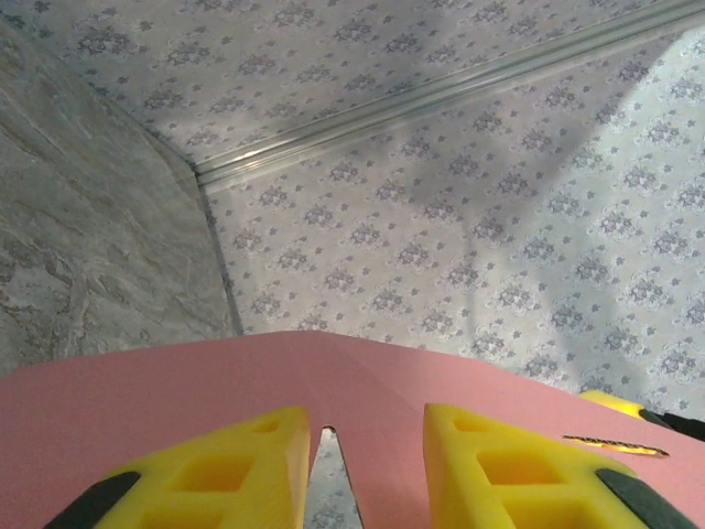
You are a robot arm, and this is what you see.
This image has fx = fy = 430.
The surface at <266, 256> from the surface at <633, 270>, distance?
approximately 59.7 cm
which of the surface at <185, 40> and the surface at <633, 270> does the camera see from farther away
the surface at <633, 270>
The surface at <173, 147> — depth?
approximately 66.5 cm
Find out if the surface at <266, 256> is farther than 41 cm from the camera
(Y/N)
Y
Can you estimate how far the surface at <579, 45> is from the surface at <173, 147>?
approximately 68.5 cm
